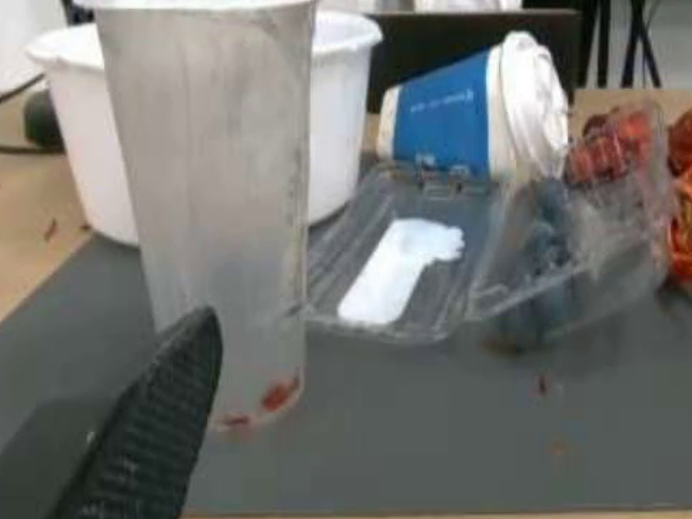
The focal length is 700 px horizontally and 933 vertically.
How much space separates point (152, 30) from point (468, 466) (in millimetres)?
161

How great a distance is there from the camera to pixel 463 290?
36.6cm

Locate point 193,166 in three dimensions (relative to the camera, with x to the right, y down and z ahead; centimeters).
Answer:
(-5.3, -2.5, 25.9)

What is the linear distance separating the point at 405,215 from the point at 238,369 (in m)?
0.210

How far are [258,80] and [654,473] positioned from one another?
180 mm

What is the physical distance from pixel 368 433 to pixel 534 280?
0.300ft

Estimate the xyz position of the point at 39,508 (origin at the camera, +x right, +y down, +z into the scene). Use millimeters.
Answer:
(-33, 21, 82)

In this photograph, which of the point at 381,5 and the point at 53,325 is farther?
the point at 381,5

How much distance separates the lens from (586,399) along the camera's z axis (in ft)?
0.935

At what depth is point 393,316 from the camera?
36.1 centimetres

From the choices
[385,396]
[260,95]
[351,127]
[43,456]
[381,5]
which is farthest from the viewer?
[381,5]

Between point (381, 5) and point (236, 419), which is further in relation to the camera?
point (381, 5)

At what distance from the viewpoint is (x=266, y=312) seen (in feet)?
0.928

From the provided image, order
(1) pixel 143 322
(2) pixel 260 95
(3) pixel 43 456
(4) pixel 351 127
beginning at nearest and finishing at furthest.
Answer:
(3) pixel 43 456 → (2) pixel 260 95 → (1) pixel 143 322 → (4) pixel 351 127

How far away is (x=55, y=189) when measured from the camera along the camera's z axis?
56.8cm

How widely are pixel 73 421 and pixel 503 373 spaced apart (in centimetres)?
23.8

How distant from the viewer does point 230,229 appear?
10.52 inches

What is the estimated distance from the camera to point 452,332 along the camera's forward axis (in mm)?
329

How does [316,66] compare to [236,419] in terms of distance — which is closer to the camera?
[236,419]

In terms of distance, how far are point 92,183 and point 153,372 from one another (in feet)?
1.254

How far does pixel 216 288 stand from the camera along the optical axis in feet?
0.902

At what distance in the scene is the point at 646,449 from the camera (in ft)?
0.840

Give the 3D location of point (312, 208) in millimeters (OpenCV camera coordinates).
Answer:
(-20, -25, 461)
